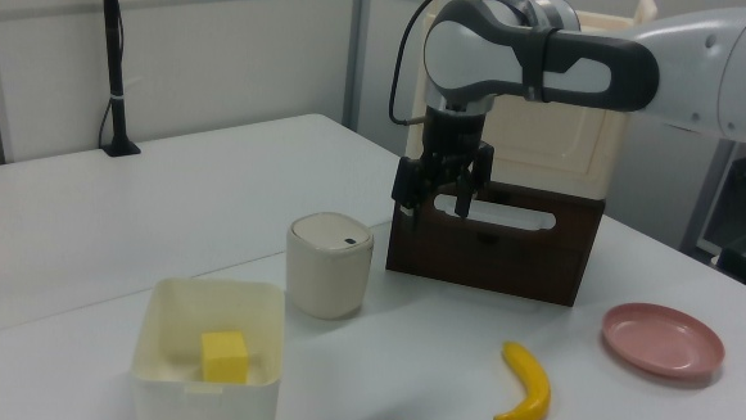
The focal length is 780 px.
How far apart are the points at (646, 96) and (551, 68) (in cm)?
9.1
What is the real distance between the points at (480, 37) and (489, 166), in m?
0.309
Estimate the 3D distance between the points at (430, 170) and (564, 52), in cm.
30.8
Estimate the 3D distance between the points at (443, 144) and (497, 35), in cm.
22.9
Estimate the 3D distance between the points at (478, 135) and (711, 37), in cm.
35.2
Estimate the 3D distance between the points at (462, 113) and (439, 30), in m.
0.173
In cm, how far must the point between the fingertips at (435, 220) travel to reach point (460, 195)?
5.1
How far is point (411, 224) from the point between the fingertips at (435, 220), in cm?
5.1
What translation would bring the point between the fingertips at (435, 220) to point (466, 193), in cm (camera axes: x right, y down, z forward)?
4.2, -3.7, -0.2
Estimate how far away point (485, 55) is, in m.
0.767
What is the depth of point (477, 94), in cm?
79.8
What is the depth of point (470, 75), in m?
0.785
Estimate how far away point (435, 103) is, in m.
0.950
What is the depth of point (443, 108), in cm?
94.5
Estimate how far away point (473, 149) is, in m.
0.985
